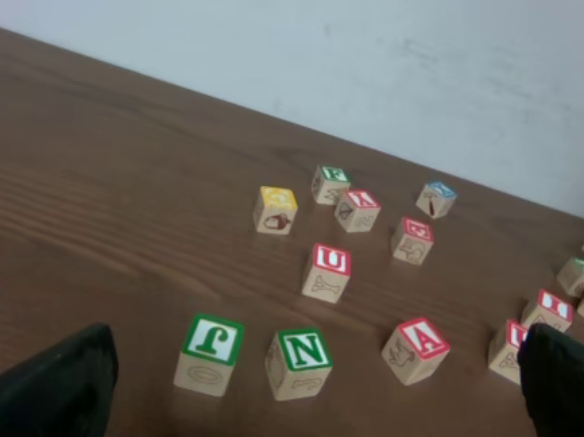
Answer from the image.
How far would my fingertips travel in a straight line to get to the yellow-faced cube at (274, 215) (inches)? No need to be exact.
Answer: Distance is 12 in.
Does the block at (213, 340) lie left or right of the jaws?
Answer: Should be left.
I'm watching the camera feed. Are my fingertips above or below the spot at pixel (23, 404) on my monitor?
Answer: In the image, the fingertips are above the spot at pixel (23, 404).
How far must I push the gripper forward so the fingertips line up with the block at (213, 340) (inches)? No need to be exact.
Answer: Roughly 5 in ahead of the tips.
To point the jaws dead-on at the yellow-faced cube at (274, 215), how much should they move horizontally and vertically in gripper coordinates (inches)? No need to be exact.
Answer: You'd move 1 in left and 4 in down.
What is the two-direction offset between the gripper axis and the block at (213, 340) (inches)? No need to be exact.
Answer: Move 2 in left and 4 in down.
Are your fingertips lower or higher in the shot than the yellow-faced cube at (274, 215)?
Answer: The fingertips are lower in the shot.
